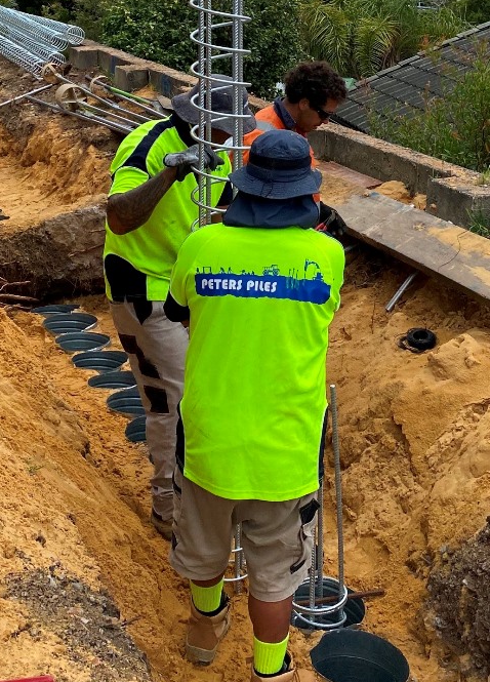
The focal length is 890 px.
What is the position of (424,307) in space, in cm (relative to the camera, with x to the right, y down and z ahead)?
(108, -20, 536)

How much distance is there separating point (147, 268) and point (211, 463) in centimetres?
120

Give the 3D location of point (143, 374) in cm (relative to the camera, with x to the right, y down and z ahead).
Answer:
(-47, 16, 409)

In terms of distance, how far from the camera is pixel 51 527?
3.40 metres

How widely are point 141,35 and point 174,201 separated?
30.5 feet

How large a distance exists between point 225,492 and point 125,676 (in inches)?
24.9

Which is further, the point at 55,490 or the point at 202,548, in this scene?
the point at 55,490

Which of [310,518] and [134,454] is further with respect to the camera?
[134,454]

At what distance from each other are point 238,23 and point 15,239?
4823 mm

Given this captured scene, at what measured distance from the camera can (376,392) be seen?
16.3 ft

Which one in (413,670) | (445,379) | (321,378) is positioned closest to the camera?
(321,378)

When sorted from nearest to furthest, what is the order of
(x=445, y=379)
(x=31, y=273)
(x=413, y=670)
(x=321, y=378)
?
(x=321, y=378) < (x=413, y=670) < (x=445, y=379) < (x=31, y=273)

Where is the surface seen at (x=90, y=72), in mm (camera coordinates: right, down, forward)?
(-2029, -3532, 11612)

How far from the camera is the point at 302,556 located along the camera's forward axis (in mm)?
3112

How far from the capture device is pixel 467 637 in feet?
11.9

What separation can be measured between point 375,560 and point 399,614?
0.39 m

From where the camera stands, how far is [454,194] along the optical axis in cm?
588

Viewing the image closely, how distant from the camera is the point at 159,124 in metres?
3.83

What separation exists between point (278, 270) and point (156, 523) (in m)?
2.07

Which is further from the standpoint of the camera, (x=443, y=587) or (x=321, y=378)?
(x=443, y=587)

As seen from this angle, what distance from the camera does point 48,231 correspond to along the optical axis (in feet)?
24.7

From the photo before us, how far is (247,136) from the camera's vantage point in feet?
13.1

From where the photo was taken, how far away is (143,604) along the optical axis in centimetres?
368
